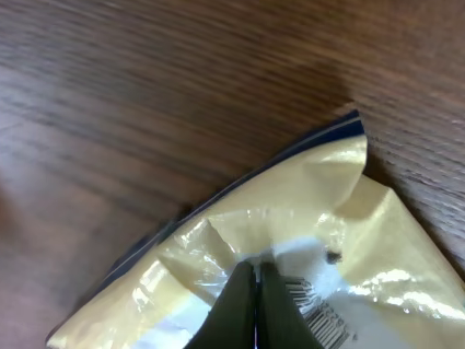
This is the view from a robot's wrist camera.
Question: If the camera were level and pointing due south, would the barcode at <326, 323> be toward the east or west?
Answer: west

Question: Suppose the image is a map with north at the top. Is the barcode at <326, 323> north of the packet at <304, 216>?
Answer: no

